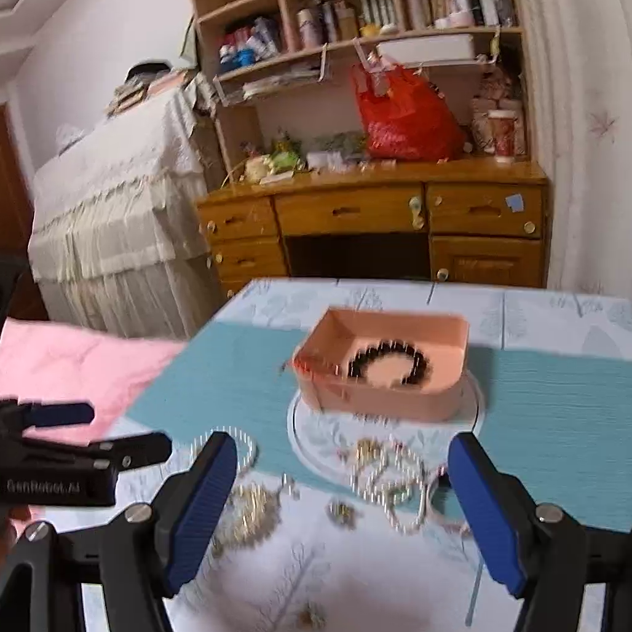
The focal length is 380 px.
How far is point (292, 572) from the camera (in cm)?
25.0
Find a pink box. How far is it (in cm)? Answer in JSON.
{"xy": [342, 332], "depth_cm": 48.2}
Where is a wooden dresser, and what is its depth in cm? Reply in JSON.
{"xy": [471, 221], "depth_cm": 97.9}
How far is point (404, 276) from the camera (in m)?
1.552
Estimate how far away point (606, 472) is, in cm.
25.8
